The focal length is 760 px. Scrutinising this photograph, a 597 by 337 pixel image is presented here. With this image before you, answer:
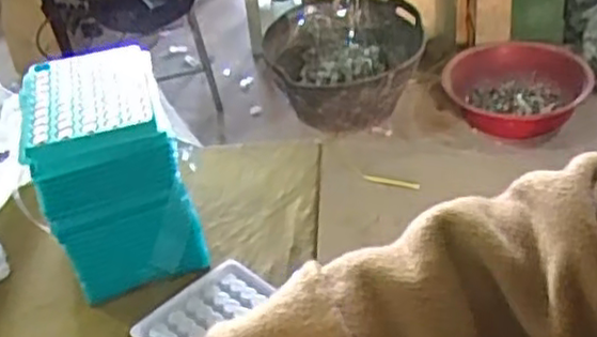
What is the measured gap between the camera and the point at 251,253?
586 millimetres

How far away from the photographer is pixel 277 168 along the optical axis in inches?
26.15

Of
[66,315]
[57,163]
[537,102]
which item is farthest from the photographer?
[537,102]

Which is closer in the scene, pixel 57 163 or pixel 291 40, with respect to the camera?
pixel 57 163

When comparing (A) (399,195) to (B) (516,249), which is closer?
(B) (516,249)

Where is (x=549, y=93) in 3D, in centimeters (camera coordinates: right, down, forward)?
(64.4, -19.2, 195.0)

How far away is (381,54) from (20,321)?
1.606 meters

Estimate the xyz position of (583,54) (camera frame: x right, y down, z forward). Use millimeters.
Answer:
(730, -293, 1947)

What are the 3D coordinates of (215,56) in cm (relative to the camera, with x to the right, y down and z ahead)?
(-25.6, -34.4, 235.8)

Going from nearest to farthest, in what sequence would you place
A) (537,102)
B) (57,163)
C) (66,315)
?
1. (57,163)
2. (66,315)
3. (537,102)

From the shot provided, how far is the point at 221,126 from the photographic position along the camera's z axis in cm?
215.7

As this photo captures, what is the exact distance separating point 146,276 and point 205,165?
0.145 meters

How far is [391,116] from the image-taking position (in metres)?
1.968

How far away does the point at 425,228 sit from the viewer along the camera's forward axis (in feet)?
1.048

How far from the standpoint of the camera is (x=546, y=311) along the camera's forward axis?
291mm

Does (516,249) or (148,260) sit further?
(148,260)

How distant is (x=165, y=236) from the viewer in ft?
1.772

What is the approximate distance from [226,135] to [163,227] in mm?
1616

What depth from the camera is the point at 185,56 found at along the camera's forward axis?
2312 millimetres

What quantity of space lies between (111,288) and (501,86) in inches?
62.46

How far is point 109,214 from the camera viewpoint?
0.522 metres

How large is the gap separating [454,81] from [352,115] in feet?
0.959

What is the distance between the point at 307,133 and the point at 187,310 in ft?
5.189
